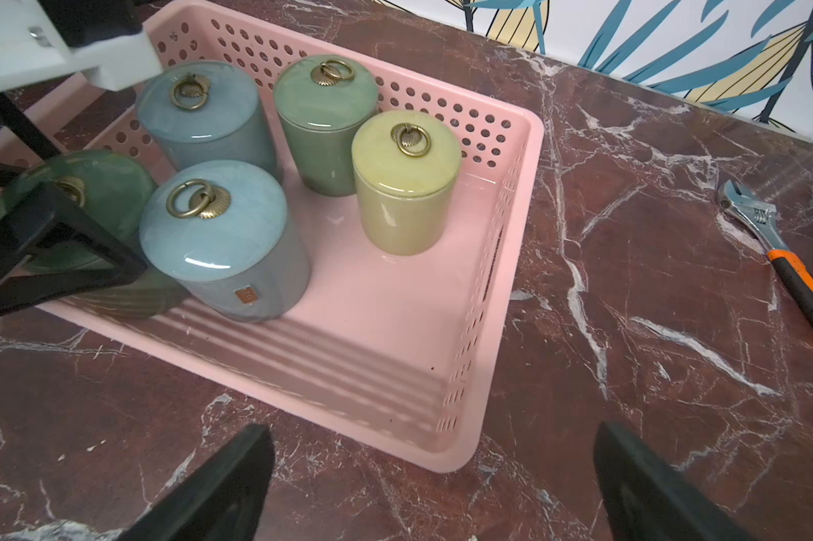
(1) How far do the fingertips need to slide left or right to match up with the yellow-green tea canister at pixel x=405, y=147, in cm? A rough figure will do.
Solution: Left by 2 centimeters
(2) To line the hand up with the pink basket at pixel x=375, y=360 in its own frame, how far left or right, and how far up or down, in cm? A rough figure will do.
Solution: Left by 5 centimeters / down by 10 centimeters
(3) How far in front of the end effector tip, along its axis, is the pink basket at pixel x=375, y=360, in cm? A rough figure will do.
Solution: 13 centimeters
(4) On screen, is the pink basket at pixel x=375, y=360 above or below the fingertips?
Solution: Above
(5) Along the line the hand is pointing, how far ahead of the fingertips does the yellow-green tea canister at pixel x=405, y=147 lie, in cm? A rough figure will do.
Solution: 17 centimeters
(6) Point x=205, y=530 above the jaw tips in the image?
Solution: No
